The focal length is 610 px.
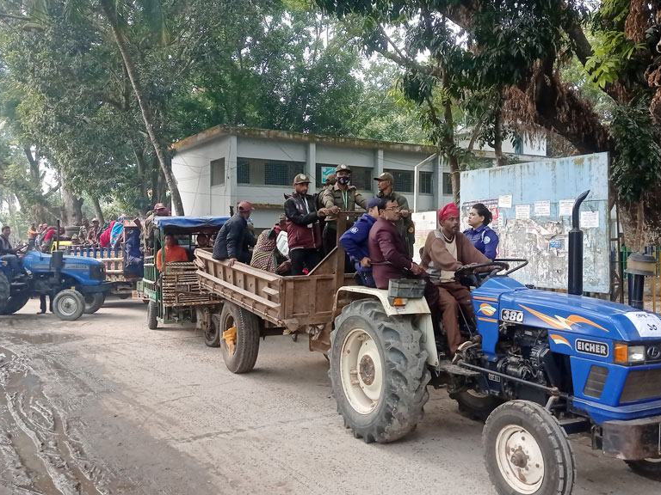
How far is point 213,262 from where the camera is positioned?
8432 mm

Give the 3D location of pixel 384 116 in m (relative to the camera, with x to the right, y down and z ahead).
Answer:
(2.43, -5.92, 27.43)

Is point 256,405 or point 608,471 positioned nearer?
point 608,471

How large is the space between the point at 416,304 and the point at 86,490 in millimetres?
2781

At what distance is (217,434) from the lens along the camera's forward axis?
5.41 m

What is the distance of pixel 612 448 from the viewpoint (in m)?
3.53

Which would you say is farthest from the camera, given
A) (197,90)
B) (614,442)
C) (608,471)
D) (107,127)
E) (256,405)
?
(197,90)

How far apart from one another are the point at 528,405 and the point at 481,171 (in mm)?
5400

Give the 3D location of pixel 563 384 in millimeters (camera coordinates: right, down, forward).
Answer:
(1586, 935, 4103)

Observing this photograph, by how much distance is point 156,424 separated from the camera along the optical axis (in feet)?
18.7

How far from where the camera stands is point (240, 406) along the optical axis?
20.7 feet

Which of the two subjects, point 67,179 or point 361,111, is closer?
point 67,179

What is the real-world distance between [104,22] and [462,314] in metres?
17.3

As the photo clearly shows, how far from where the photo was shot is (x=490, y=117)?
10477mm

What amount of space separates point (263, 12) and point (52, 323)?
1184 centimetres

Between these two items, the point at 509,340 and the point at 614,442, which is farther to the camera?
the point at 509,340

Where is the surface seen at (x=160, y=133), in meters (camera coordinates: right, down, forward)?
(-5.15, -3.46, 18.69)

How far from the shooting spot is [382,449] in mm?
4989

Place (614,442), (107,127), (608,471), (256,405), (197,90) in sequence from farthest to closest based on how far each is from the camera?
(197,90), (107,127), (256,405), (608,471), (614,442)

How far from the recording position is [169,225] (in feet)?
33.3

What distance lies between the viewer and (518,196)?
8.05 m

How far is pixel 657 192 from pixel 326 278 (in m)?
5.83

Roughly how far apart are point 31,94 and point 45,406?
16.0 metres
